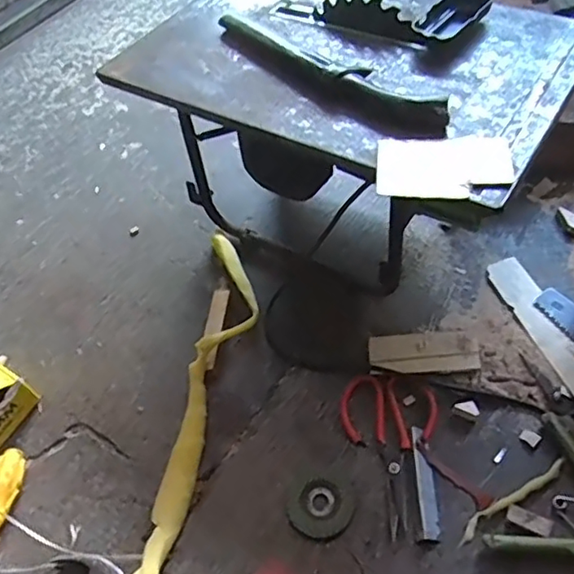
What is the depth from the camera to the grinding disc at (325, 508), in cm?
60.4
